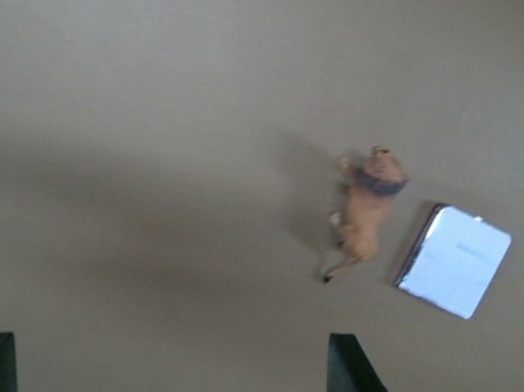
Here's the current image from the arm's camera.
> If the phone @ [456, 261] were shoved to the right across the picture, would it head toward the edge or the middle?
The edge
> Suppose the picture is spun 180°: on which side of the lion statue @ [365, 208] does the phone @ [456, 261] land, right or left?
Left
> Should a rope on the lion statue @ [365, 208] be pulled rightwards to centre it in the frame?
No
